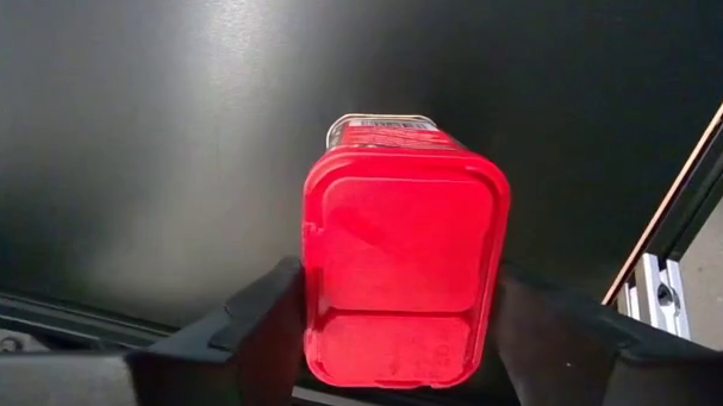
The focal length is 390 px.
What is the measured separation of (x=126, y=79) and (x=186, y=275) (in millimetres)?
96

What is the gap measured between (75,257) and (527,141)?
22.5cm

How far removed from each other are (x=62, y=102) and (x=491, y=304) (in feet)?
0.61

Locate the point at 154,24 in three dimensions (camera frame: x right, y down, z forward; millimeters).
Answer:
(-83, -71, 153)

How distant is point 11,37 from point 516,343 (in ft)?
0.70

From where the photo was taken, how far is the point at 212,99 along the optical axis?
0.537 feet

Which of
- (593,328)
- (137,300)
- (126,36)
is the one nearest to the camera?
(593,328)

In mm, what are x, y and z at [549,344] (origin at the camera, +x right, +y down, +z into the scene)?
(36, 27, 73)

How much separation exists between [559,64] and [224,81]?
0.14 m

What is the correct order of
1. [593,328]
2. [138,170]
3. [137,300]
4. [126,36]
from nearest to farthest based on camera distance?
[593,328] < [126,36] < [138,170] < [137,300]

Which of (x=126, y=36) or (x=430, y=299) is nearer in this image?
(x=430, y=299)

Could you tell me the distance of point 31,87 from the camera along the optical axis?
0.16 metres

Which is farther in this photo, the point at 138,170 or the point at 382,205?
the point at 138,170

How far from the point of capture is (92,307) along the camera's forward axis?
20.1 cm

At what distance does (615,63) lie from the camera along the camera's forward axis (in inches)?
6.29

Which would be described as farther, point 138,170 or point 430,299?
point 138,170

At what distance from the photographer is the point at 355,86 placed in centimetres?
16.3

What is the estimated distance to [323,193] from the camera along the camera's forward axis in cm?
8.4

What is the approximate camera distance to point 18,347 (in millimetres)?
188

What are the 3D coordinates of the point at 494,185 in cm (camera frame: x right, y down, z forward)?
(2.9, -0.4, 8.5)

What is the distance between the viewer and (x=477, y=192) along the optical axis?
0.278ft

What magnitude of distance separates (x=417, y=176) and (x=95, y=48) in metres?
0.15

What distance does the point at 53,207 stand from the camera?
18.1 centimetres
